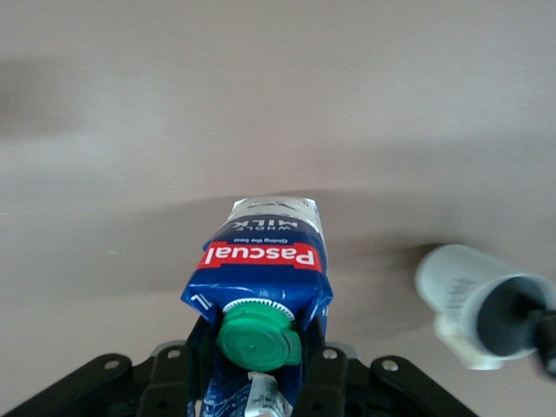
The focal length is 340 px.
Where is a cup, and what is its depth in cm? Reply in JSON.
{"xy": [469, 300], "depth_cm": 28.8}
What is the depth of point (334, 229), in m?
0.379
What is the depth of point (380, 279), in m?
0.394
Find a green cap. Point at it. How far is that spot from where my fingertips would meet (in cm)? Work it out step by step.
Where the fingertips would meet: at (259, 339), depth ≈ 16.4 cm
Green cap: at (260, 334), depth ≈ 13.1 cm
Forward = object depth - fingertip depth = 13.1 - 16.4 = -3.3 cm
Right of the fingertips ≈ 0.2 cm
Down from the fingertips ≈ -1.5 cm
Distance = sqrt(forward^2 + right^2 + down^2) = sqrt((-3.3)^2 + 0.2^2 + (-1.5)^2) = 3.6 cm
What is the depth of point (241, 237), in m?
0.163
